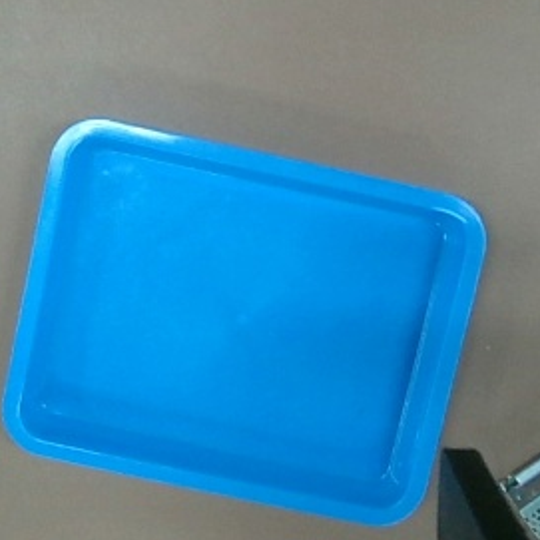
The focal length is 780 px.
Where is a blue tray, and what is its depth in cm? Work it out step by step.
Pixel: (64, 162)
Opposite edges: (26, 278), (457, 369)
Size in pixels = √((457 - 26)² + (369 - 278)²) = 441 px
Actual size ≈ 33.7 cm
Depth = focal length × actual size / size in pixels = 780 × 33.7 / 441 = 59.6 cm
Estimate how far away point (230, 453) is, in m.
0.621
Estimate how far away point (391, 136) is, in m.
0.609
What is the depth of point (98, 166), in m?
0.603
